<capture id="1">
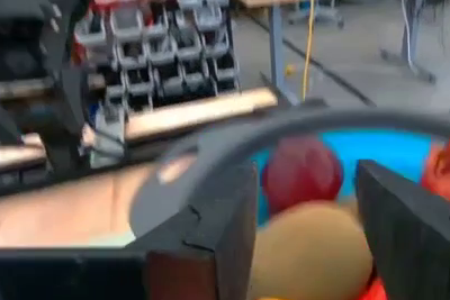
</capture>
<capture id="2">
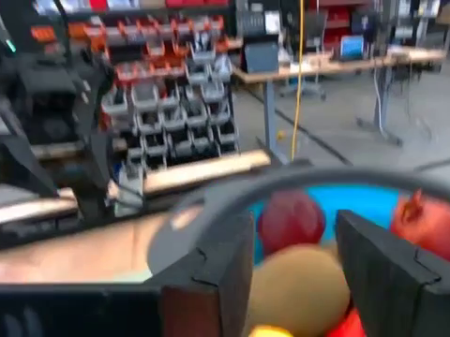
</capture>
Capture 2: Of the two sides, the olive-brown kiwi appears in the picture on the right.
